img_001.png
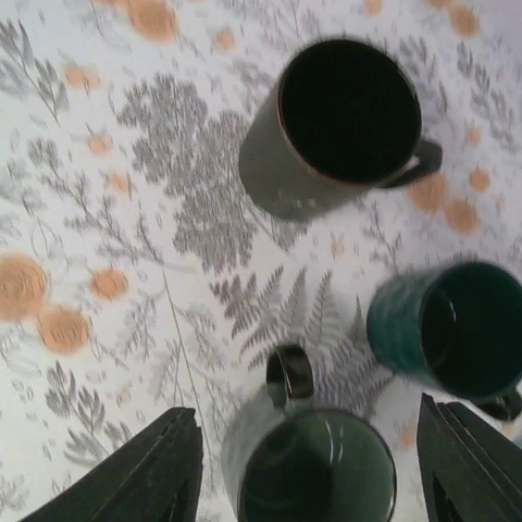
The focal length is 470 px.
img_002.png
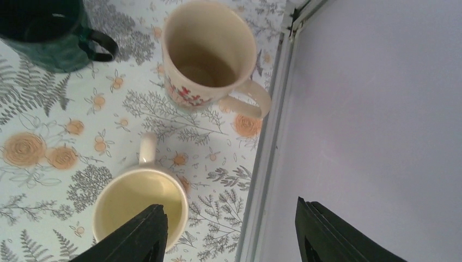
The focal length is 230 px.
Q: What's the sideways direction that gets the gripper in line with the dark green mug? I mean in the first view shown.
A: Right.
